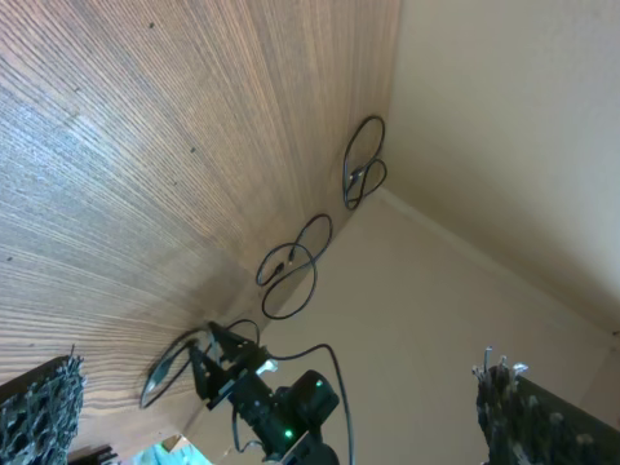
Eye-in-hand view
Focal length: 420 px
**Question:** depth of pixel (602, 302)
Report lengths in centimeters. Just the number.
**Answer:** 87.7

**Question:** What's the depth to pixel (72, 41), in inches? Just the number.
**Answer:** 8.3

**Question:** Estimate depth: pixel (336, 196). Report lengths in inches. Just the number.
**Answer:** 32.9

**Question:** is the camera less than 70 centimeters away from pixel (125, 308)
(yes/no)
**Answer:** yes

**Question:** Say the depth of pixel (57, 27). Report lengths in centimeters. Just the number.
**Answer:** 20.0

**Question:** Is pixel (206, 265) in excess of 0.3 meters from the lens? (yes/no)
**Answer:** yes

